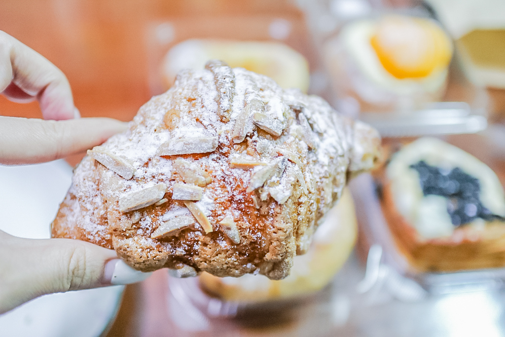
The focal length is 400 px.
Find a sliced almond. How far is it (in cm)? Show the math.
Pixel: (223, 87)
Edge pixels: (219, 60), (228, 121)
Apparent size = sqrt((228 - 219)^2 + (121 - 60)^2) = 62 px
Physical size ≈ 2.3 cm
Distance = focal length * physical size / apparent size = 400 * 2.3 / 62 = 14.8 cm
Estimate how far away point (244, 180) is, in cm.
14.1
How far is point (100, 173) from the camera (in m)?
0.147
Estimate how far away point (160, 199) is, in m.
0.139
